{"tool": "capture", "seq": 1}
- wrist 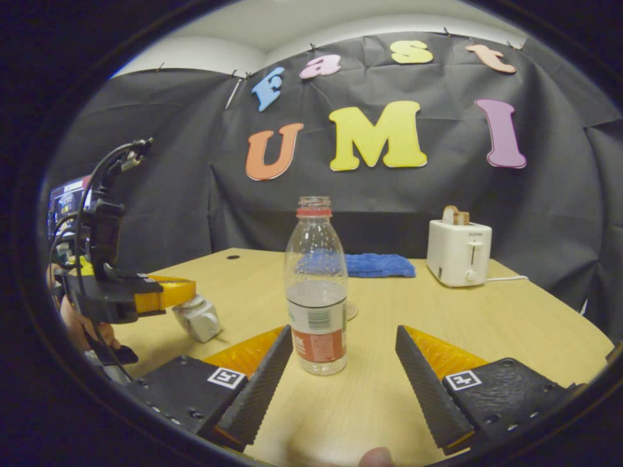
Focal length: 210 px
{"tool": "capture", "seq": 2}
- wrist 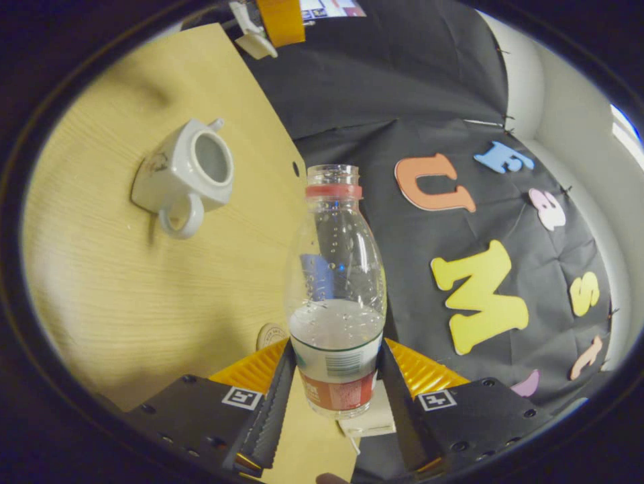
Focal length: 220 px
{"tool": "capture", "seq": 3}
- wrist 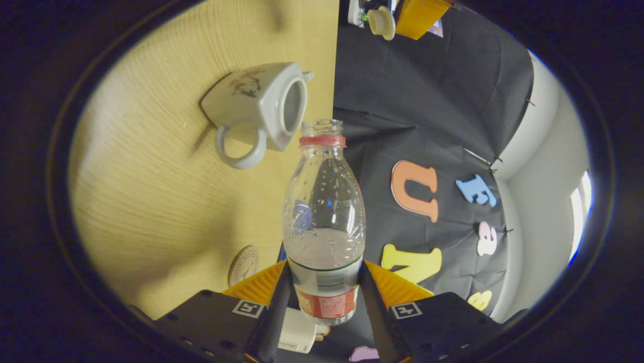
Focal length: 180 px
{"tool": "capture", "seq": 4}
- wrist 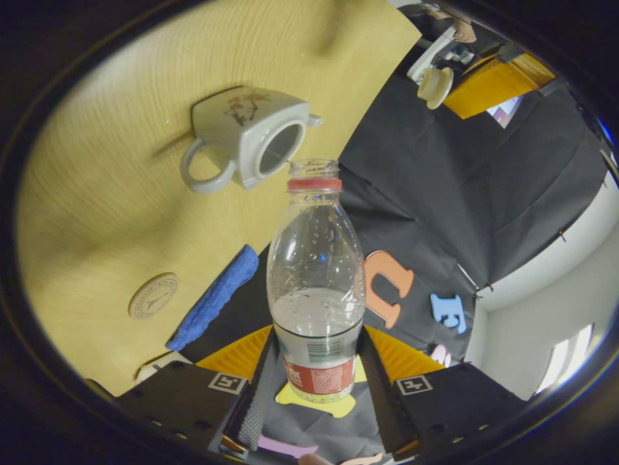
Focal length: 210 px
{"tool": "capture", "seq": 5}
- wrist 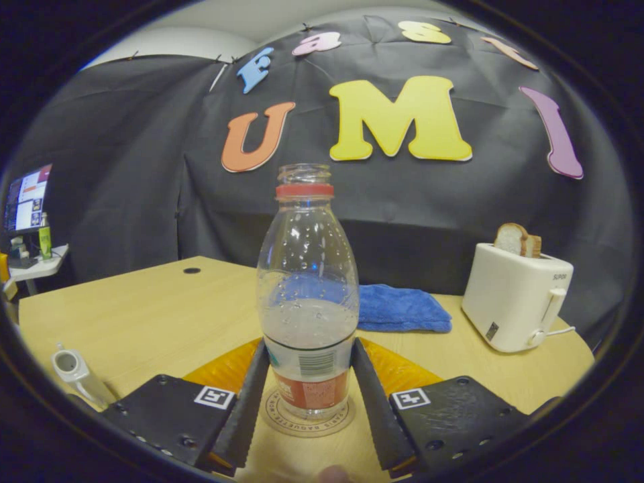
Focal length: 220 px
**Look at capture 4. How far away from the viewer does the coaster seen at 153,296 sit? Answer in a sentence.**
I'd say 23.1 centimetres.

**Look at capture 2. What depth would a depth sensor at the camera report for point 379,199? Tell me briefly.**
Somewhere near 75.2 centimetres.

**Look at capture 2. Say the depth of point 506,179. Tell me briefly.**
Looks like 71.2 centimetres.

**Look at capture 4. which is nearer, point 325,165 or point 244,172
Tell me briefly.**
Going with point 325,165.

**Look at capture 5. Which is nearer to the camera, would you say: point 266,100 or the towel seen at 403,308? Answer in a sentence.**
The closer one is the towel seen at 403,308.

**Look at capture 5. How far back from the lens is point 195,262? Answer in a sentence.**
It's roughly 71.2 centimetres from the lens.

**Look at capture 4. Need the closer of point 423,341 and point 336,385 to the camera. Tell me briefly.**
point 336,385

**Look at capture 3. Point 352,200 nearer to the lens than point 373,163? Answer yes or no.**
Yes

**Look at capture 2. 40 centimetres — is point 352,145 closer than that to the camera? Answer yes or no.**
No

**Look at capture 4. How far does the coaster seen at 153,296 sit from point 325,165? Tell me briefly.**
Around 31.5 centimetres.

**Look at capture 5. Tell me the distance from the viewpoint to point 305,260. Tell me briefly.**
Roughly 10.0 centimetres from the viewpoint.

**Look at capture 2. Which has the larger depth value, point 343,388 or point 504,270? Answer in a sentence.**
Point 504,270, it's more distant.

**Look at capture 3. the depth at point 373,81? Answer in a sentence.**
That's 77.9 centimetres.

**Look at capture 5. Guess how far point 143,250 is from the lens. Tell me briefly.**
Depth: 74.7 centimetres.

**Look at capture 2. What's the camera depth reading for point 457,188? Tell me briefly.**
Close to 72.5 centimetres.

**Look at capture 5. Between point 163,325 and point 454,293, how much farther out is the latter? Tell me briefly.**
Something like 18.2 centimetres.

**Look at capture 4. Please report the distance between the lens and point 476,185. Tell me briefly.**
Close to 83.2 centimetres.

